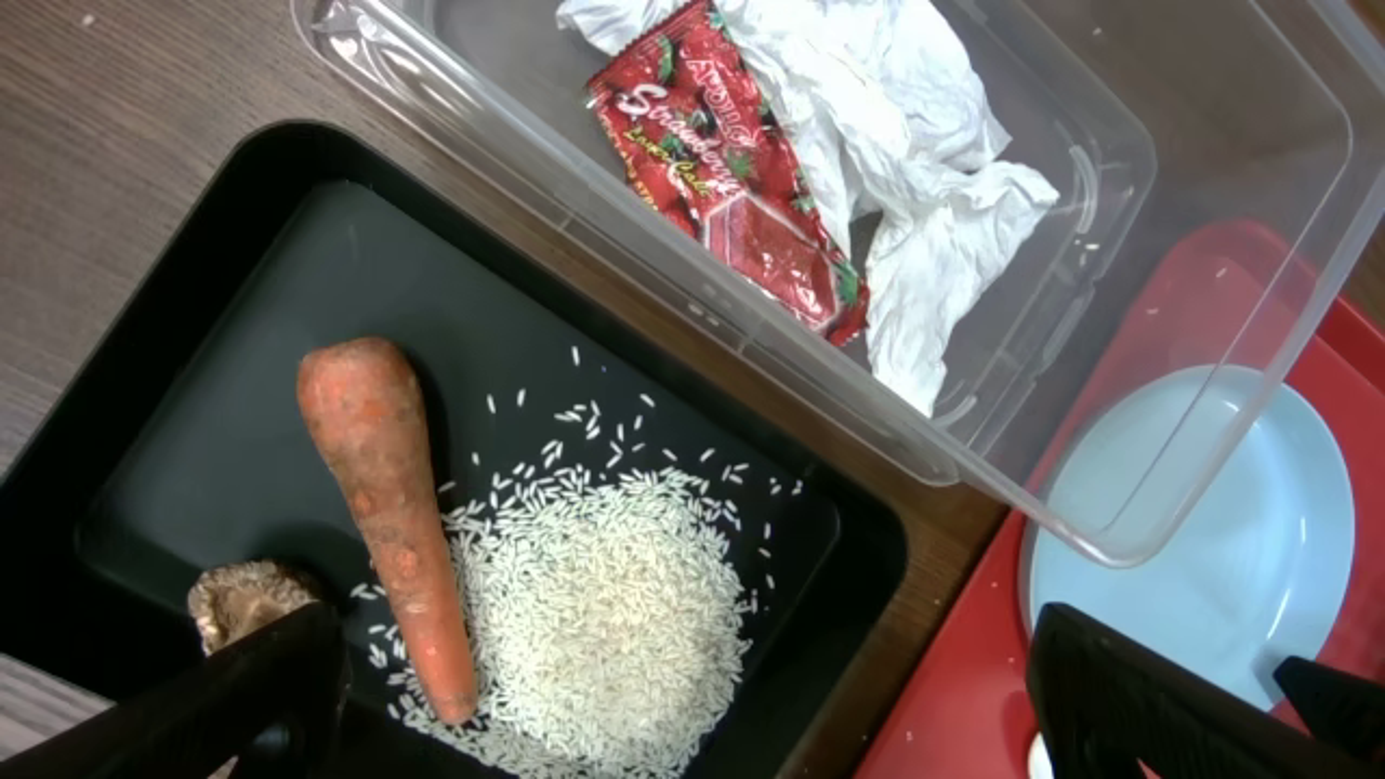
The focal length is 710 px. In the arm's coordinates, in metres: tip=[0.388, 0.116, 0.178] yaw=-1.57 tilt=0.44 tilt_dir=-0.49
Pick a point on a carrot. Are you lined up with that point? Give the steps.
Carrot: at (388, 518)
Going straight down, the gripper lands at: (588, 443)
Offset right in the picture: about -0.069 m
Offset up in the picture: about -0.020 m
Picture right, in the arm's axes = (cos(yaw), sin(yaw)) = (cos(-1.57), sin(-1.57)) = (0.001, -1.000)
Picture up, in the arm's axes = (-sin(yaw), cos(yaw)) = (1.000, 0.001)
Move = offset right * picture right + offset up * picture up = -0.069 * (0.001, -1.000) + (-0.020) * (1.000, 0.001) = (-0.020, 0.069) m
Target = tip + move = (0.388, 0.116) + (-0.020, 0.069) = (0.368, 0.185) m
Distance to move = sqrt((-0.020)^2 + 0.069^2) = 0.072 m
Lined up (within 0.02 m)? 0.072 >= 0.02, so no
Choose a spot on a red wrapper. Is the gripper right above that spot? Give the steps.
Red wrapper: at (723, 163)
Going straight down, the gripper lands at: (588, 443)
Offset right in the picture: about 0.048 m
Offset up in the picture: about 0.106 m
Picture right, in the arm's axes = (cos(yaw), sin(yaw)) = (cos(-1.57), sin(-1.57)) = (0.001, -1.000)
Picture up, in the arm's axes = (-sin(yaw), cos(yaw)) = (1.000, 0.001)
Move = offset right * picture right + offset up * picture up = 0.048 * (0.001, -1.000) + 0.106 * (1.000, 0.001) = (0.106, -0.048) m
Target = tip + move = (0.388, 0.116) + (0.106, -0.048) = (0.494, 0.068) m
Distance to move = sqrt(0.106^2 + (-0.048)^2) = 0.116 m
Lined up (within 0.02 m)? 0.116 >= 0.02, so no
